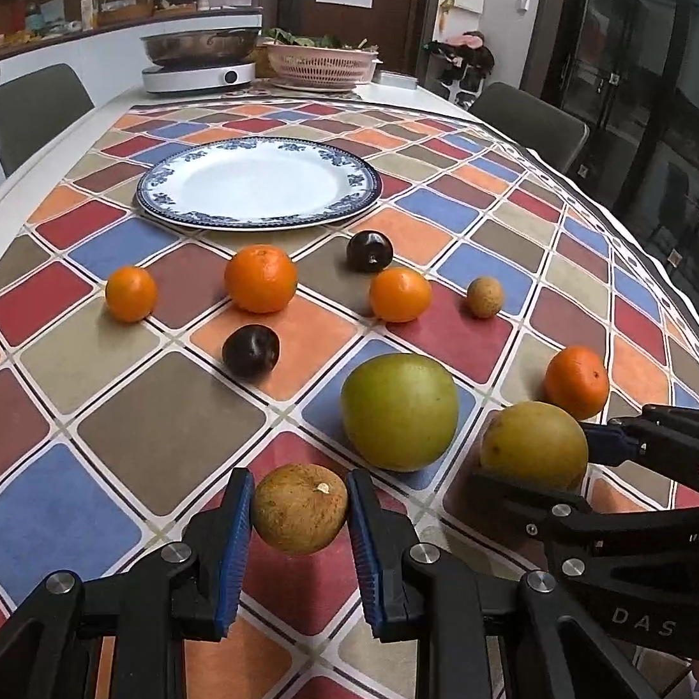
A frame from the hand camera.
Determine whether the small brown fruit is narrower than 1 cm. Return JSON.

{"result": false}

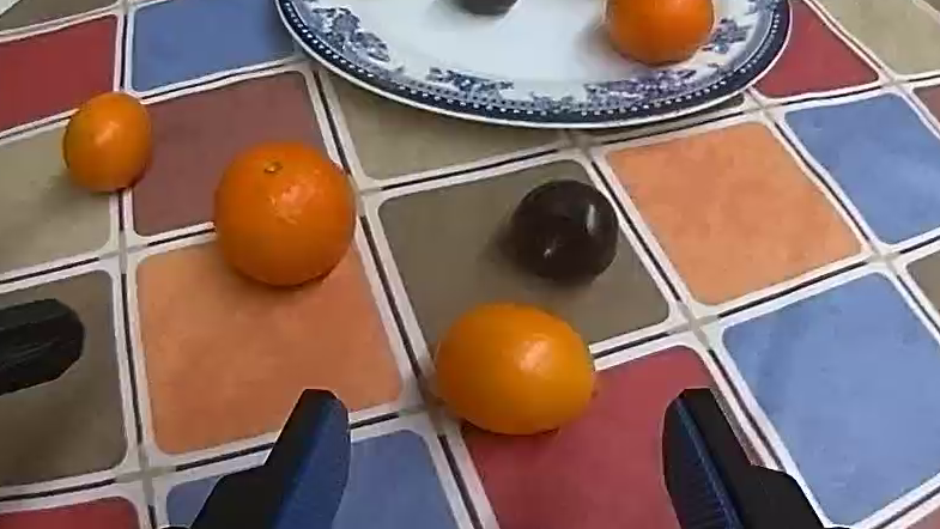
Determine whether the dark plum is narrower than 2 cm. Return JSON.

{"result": false}

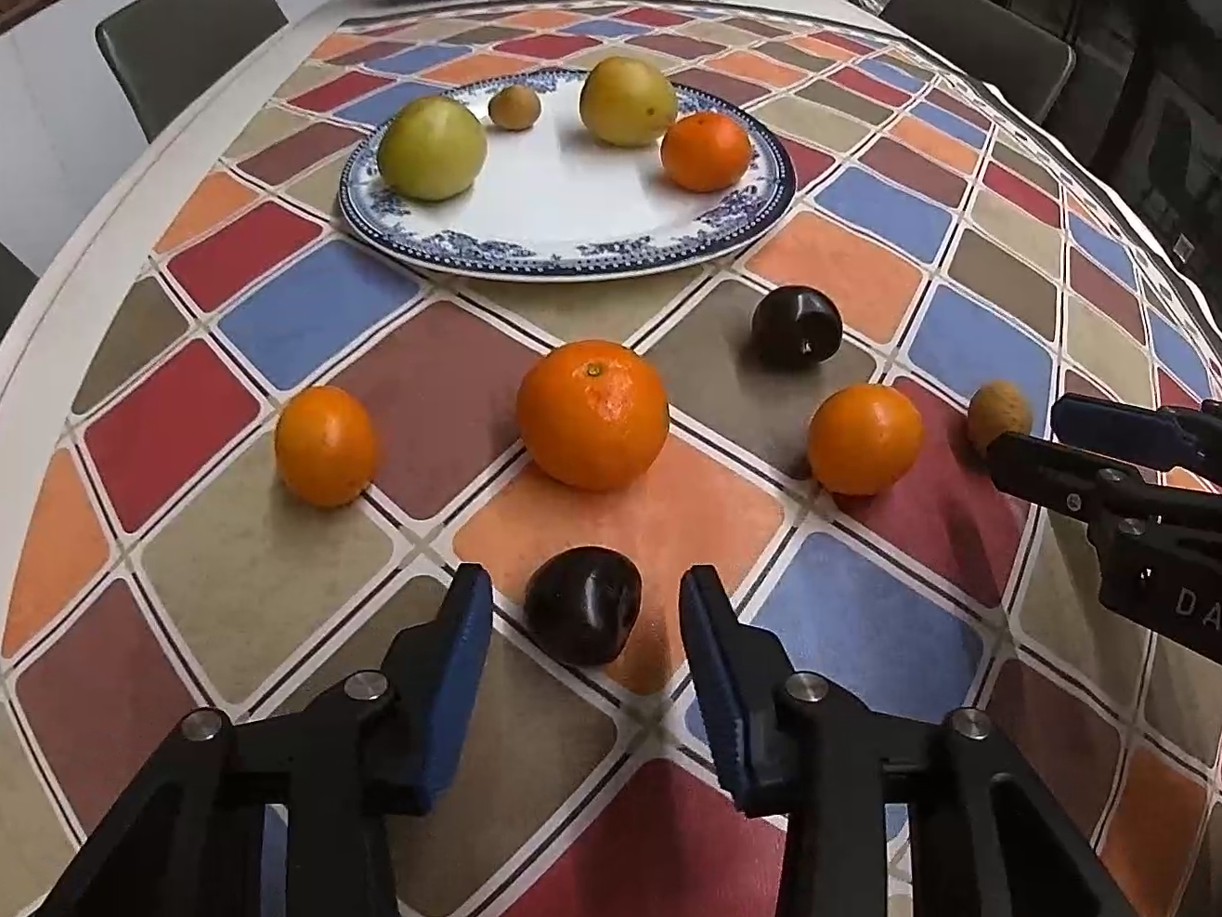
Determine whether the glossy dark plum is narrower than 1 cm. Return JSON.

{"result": false}

